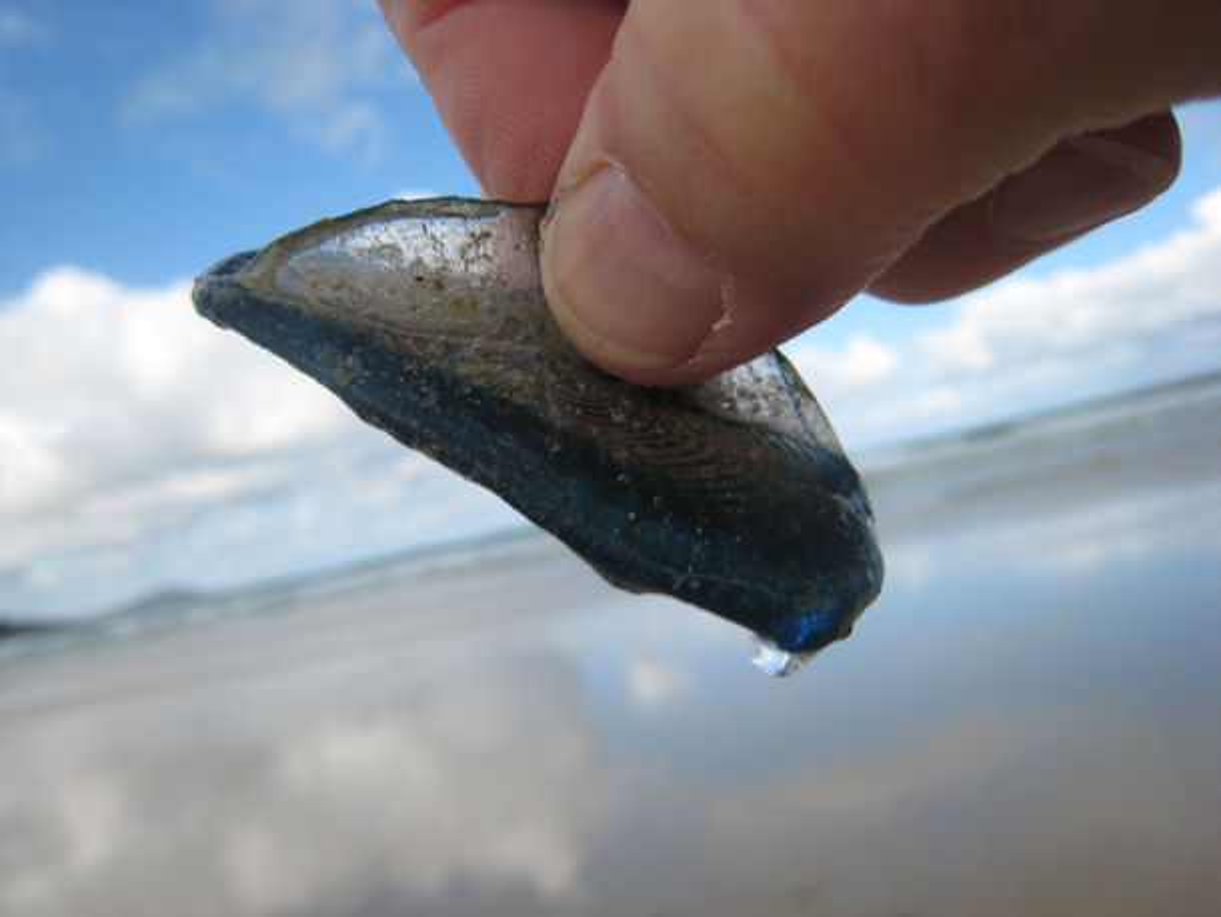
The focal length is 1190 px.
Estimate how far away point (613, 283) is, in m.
0.09
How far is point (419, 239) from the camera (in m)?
0.09
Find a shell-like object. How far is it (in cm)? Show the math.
Pixel: (561, 415)
Endpoints: (267, 247), (879, 583)
Size in pixels = sqrt((879 - 267)**2 + (583 - 247)**2) = 698 px
Actual size ~ 5.2 cm
Depth = focal length * actual size / size in pixels = 1190 * 5.2 / 698 = 8.9 cm
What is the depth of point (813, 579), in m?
0.09
